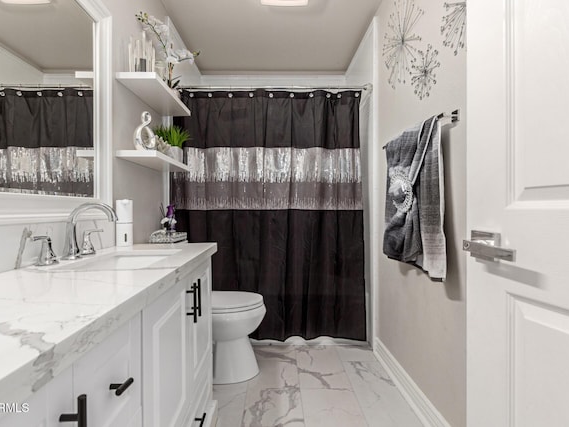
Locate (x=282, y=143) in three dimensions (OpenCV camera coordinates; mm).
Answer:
(-16, -534, 2600)

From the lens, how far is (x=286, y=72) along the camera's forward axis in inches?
128

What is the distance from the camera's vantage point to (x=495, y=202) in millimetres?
811

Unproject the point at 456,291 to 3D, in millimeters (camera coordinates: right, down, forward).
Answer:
(702, 319, 1408)

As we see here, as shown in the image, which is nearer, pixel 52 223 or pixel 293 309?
pixel 52 223

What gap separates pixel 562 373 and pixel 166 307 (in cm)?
90

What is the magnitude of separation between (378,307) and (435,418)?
0.95m

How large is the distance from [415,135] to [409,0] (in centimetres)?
81

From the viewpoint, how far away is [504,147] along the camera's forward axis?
78 centimetres

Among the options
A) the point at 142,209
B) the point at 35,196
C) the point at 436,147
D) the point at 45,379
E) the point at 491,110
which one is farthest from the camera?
the point at 142,209

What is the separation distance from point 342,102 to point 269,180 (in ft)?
2.68

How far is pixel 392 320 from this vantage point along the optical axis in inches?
86.1

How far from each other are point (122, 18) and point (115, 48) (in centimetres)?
20

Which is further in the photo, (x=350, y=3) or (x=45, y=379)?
(x=350, y=3)

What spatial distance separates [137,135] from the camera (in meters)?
1.71

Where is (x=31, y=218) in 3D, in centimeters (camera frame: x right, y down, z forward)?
(-79, 2, 104)

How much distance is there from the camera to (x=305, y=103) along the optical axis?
262 cm

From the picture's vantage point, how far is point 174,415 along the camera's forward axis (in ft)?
3.29

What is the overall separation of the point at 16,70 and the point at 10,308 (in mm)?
810

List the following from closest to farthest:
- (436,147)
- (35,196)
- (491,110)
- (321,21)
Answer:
(491,110), (35,196), (436,147), (321,21)

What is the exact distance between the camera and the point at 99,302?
2.00ft

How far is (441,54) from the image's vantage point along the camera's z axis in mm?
1512

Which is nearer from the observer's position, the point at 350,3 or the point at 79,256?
the point at 79,256
